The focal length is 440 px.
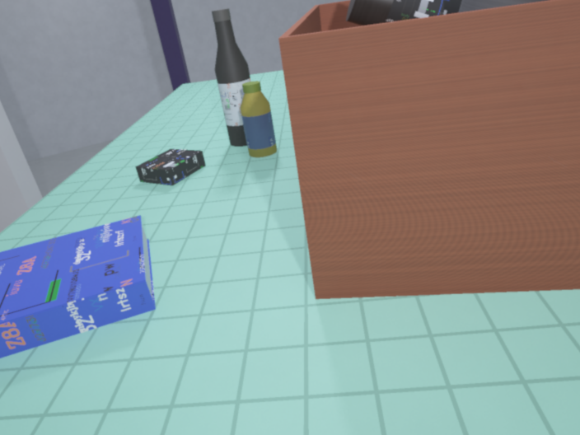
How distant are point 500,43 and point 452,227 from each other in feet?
0.447

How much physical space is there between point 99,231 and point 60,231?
13.0cm

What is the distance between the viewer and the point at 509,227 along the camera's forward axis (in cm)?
33.7

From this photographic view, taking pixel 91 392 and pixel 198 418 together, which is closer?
pixel 198 418

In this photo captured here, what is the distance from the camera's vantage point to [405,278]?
370 mm

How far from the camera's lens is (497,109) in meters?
0.295

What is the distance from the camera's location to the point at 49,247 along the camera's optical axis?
47.9 centimetres

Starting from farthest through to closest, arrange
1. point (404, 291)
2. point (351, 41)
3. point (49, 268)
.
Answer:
point (49, 268), point (404, 291), point (351, 41)

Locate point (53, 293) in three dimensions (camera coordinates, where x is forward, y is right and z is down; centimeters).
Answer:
(39.7, -21.3, 6.9)

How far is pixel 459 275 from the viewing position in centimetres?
36.3

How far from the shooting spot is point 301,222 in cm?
51.9

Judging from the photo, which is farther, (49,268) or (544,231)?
(49,268)

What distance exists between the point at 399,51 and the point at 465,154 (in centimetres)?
8.8

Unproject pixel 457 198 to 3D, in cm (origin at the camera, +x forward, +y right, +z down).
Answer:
(33.0, 12.7, -1.5)

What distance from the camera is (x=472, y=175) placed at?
1.049ft

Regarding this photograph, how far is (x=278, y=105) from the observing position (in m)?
1.044

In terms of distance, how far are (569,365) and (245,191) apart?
0.434m
